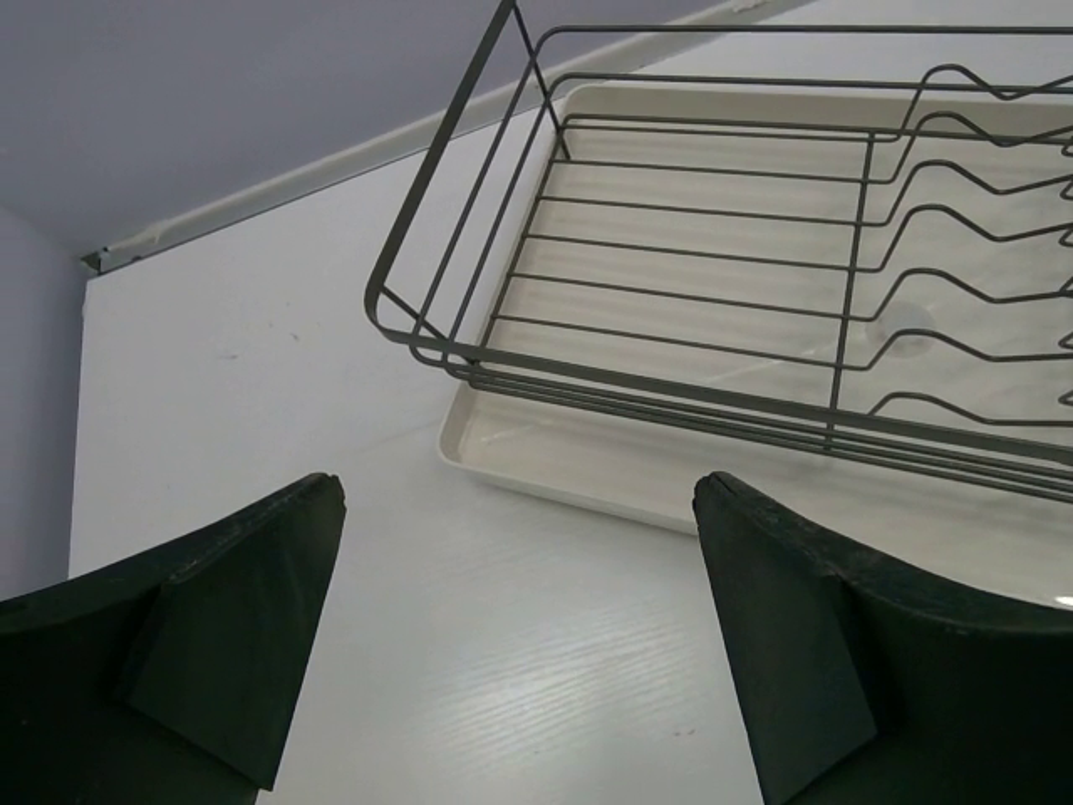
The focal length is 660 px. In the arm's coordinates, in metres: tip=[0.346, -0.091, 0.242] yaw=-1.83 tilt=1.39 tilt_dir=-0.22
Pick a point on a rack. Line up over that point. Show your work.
Rack: at (698, 193)
Going straight down, the gripper lands at: (625, 640)
Error right in the image ≈ 0.068 m
Error up in the image ≈ 0.254 m
Image right, in the arm's axes = (cos(yaw), sin(yaw)) = (cos(-1.83), sin(-1.83)) = (-0.256, -0.967)
Image up, in the arm's axes = (-sin(yaw), cos(yaw)) = (0.967, -0.256)
Move = error right × image right + error up × image up = 0.068 × (-0.256, -0.967) + 0.254 × (0.967, -0.256) = (0.228, -0.131) m
New position = tip + move = (0.346, -0.091) + (0.228, -0.131) = (0.574, -0.222) m
Distance to move = √(0.228² + (-0.131)²) = 0.263 m
Lined up already (within 0.02 m)? 0.263 ≥ 0.02, so no
